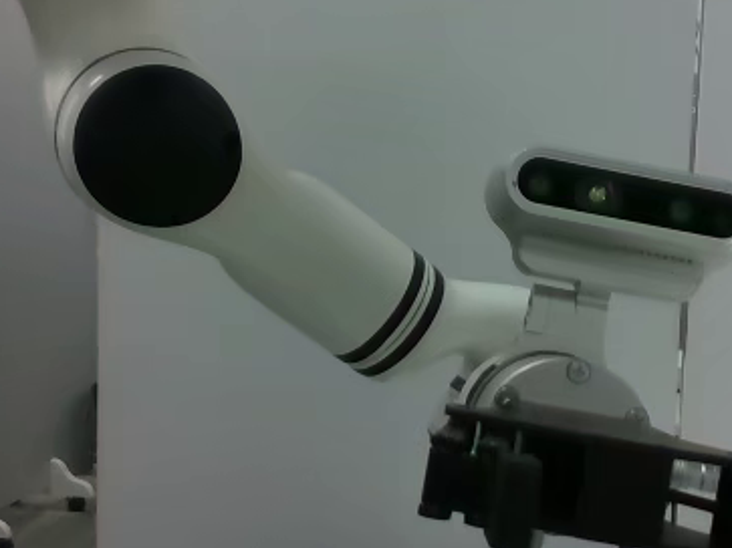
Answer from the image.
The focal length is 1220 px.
Would the surface at column 247, row 21 be more than 200 centimetres from the camera in this shot? (Y/N)
N

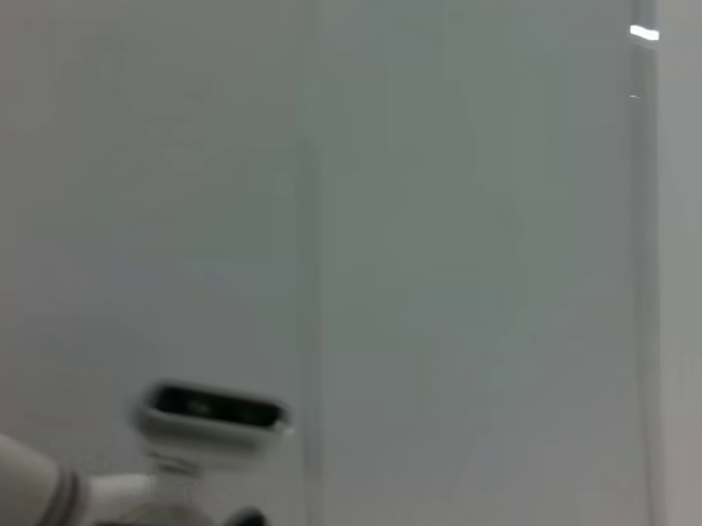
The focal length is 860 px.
Would the surface at column 22, row 358 be more than 120 centimetres from the camera in this shot? (Y/N)
N

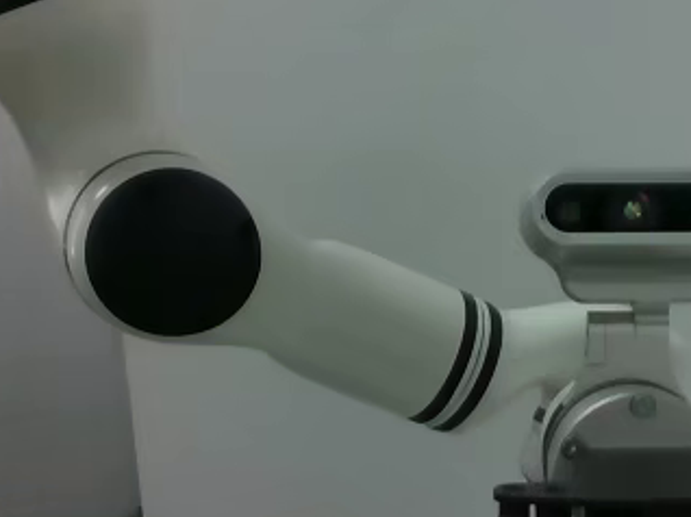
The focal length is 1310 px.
Would the surface at column 322, row 11 be more than 33 centimetres from the camera in this shot? (Y/N)
Y

